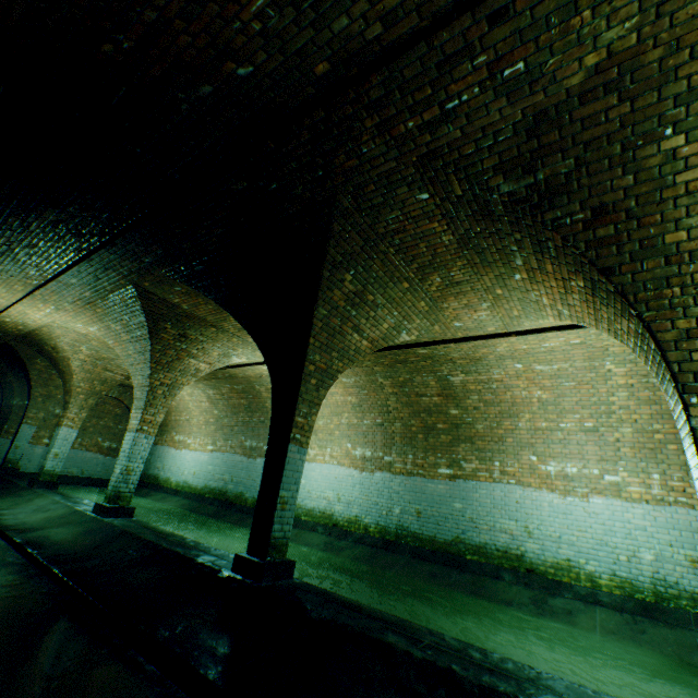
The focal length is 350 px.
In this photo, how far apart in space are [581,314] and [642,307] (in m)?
1.30

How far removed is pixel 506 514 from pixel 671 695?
347 cm

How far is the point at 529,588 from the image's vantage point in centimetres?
682

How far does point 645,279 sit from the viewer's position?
3111mm

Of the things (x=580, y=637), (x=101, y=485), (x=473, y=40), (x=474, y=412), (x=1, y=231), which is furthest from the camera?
(x=101, y=485)

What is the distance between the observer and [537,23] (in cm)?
225

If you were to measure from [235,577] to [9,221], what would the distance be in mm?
5538

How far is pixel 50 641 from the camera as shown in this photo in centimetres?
344

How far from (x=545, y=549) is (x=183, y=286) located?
878cm

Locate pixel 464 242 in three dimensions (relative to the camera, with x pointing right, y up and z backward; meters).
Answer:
(1.44, 1.33, -4.38)

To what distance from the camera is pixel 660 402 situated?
6.50 m

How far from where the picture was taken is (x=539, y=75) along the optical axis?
252cm

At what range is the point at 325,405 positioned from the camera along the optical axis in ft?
36.3

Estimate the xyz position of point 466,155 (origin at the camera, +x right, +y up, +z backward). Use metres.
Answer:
(1.09, 1.80, -3.24)

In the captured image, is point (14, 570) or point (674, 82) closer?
point (674, 82)

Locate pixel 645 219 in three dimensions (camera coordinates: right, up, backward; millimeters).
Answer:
(2539, 1108, -2992)

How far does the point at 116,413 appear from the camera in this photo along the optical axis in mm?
16875

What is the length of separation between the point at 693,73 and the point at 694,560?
289 inches

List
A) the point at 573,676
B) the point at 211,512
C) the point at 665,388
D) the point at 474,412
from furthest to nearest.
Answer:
the point at 211,512 > the point at 474,412 > the point at 573,676 > the point at 665,388

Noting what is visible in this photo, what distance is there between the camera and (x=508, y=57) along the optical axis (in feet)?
8.00

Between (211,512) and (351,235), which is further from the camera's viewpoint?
(211,512)

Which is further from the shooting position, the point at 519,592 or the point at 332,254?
the point at 519,592

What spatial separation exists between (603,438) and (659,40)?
690 cm
